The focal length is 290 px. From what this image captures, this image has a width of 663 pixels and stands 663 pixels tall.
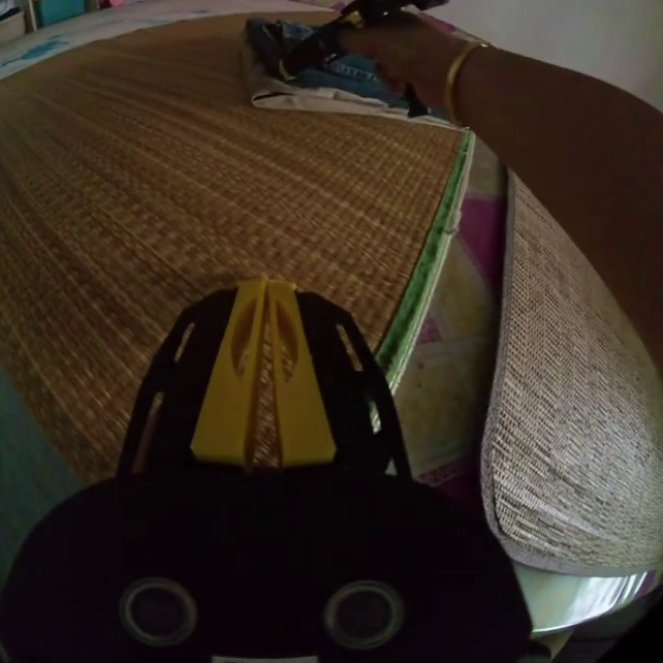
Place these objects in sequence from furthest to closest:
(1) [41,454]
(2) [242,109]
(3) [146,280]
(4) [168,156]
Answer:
(2) [242,109] → (4) [168,156] → (3) [146,280] → (1) [41,454]

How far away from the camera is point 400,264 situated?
30.5 centimetres

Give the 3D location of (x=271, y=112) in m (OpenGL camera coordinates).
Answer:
(-0.083, 0.344, -0.366)

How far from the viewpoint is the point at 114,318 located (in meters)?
0.19

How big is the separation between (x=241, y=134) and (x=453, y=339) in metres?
0.38

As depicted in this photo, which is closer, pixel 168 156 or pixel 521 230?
pixel 168 156

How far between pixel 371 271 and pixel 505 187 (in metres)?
0.46

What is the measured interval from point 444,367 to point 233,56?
77.5 cm

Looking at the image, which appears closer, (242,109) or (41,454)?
(41,454)

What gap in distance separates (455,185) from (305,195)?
0.884ft

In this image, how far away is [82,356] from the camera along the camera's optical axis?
6.63 inches

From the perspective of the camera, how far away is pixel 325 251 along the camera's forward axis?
0.922 feet

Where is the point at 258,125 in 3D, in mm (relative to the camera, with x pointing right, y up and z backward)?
(-96, 297, -343)

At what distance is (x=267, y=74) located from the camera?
13.79 inches

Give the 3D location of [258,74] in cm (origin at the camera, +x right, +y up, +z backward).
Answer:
(-10.6, 43.5, -36.0)

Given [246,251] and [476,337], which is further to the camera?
[476,337]

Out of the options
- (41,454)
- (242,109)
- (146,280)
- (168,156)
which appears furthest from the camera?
(242,109)

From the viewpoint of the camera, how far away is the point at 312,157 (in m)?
0.34

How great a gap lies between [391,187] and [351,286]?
0.18 metres

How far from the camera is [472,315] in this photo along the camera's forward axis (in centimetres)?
33.9

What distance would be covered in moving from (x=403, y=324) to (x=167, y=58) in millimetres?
779

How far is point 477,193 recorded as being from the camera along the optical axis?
0.46 metres

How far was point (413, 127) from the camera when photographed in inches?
18.12
